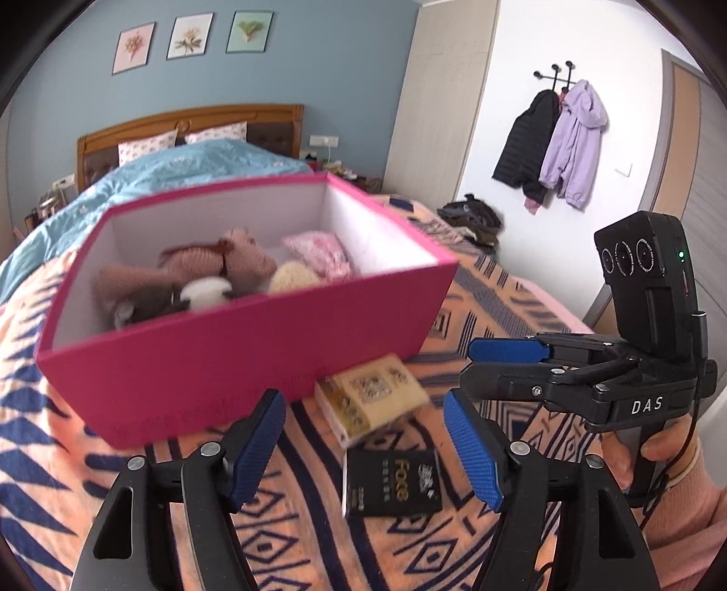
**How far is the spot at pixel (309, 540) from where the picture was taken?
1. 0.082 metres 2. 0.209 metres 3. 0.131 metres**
3

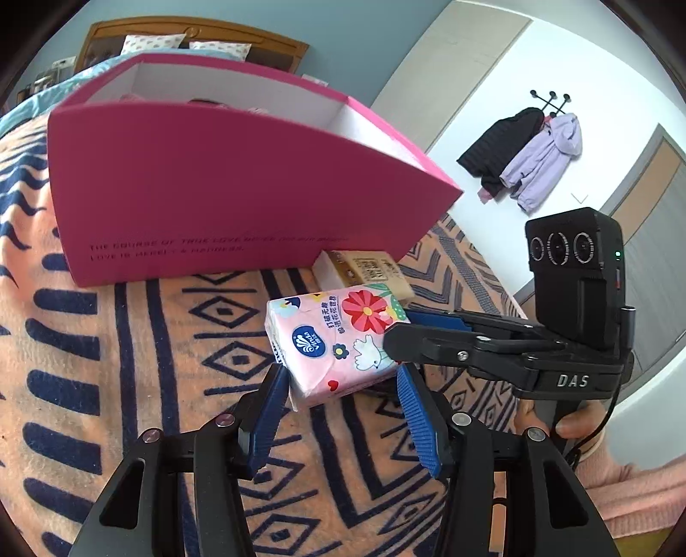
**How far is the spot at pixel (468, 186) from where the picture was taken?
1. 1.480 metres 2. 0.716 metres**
1

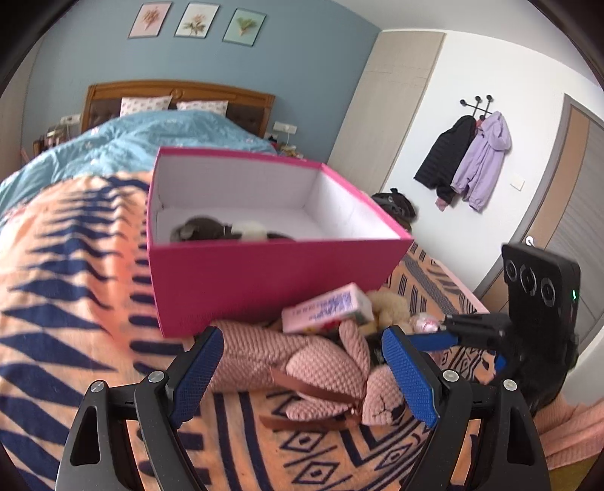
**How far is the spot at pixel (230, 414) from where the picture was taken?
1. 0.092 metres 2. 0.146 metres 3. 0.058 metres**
2

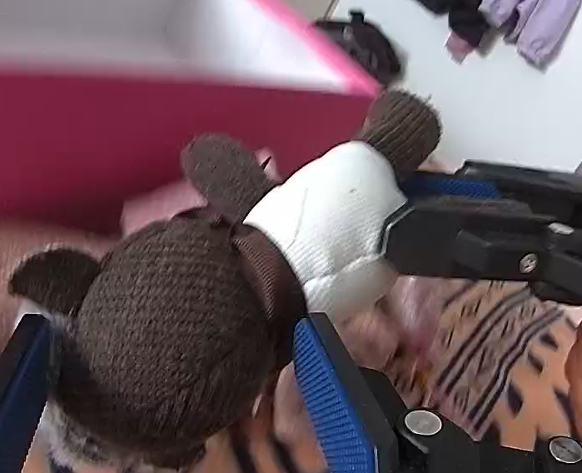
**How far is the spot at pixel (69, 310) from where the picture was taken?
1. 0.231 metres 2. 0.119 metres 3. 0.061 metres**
2

